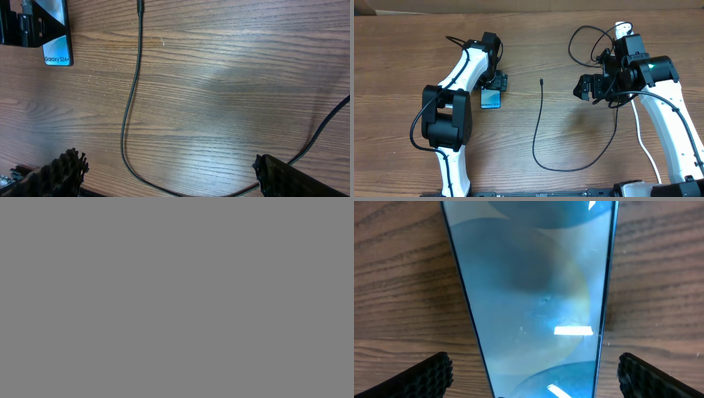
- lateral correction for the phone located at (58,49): 23.5 cm to the left.
